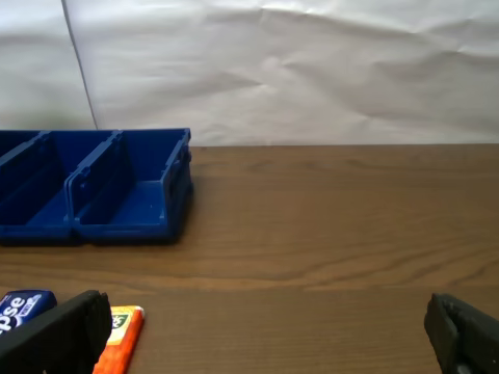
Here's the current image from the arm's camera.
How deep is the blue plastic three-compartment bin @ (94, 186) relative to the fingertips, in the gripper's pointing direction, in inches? Around 10.2in
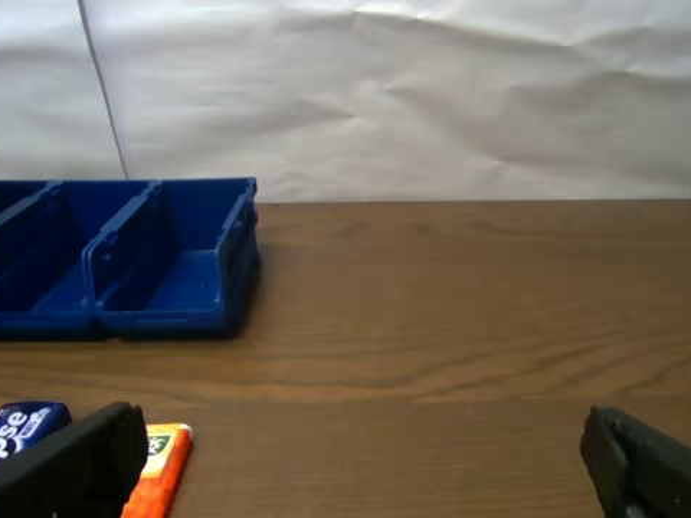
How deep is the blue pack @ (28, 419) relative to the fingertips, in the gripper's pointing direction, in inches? Around 4.9in
